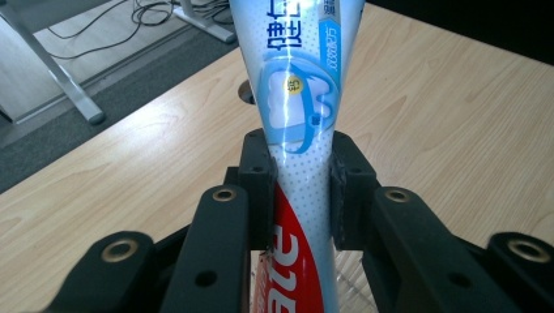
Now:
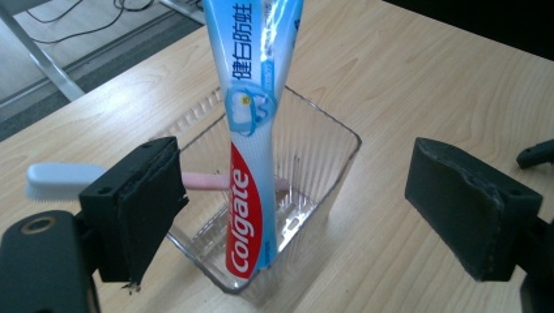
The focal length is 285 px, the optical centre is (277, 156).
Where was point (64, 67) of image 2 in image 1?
[81, 82]
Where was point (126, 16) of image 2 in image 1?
[143, 30]
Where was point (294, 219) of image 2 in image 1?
out of view
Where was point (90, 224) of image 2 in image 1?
on the gripper
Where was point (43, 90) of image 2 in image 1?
[60, 106]
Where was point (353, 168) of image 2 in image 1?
hidden
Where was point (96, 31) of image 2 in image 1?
[113, 46]
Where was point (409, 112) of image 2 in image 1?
[479, 169]
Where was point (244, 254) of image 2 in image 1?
out of view
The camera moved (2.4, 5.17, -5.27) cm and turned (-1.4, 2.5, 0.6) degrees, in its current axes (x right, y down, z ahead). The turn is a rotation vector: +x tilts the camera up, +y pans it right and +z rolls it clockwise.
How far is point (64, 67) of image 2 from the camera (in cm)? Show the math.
In image 1: (81, 82)
Lens distortion: small
Without the rotation = (81, 82) rotated by (1.4, -2.5, -0.6) degrees = (60, 74)
Parallax in y = 74 - 67 = 7 px, too small to triangulate
Estimated depth ~ 131.7 cm
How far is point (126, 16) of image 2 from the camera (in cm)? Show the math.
In image 1: (143, 30)
Lens distortion: small
Without the rotation = (143, 30) rotated by (1.4, -2.5, -0.6) degrees = (124, 20)
Parallax in y = 20 - 16 = 4 px, too small to triangulate
Estimated depth ~ 153.5 cm
